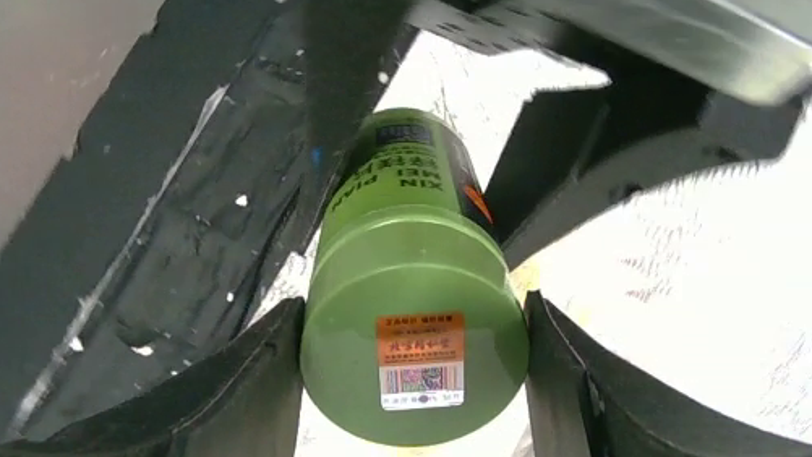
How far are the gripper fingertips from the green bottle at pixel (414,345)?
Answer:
1.7 cm.
